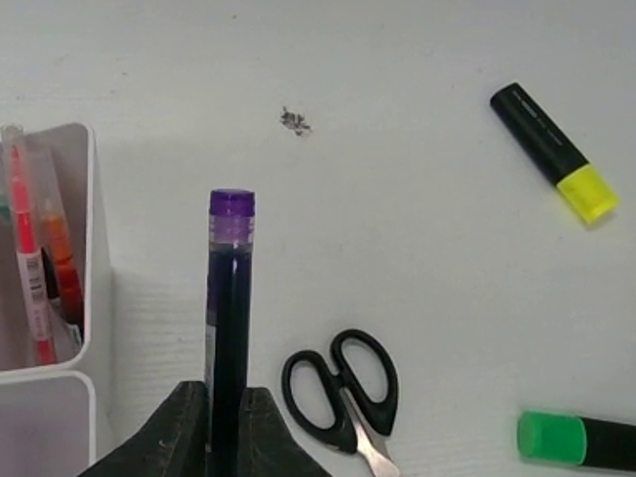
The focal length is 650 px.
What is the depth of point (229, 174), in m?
0.389
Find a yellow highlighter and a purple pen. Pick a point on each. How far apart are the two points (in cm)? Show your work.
Yellow highlighter: at (562, 164), depth ≈ 40.4 cm
Purple pen: at (231, 214), depth ≈ 12.7 cm
Gap across the image ≈ 21.7 cm
Depth gap = 40.4 − 12.7 = 27.7 cm
Straight-line distance = √(gap across the image² + depth gap²) = √(21.7² + 27.7²) = 35.2 cm
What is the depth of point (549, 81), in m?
0.440
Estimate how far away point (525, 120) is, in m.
0.412
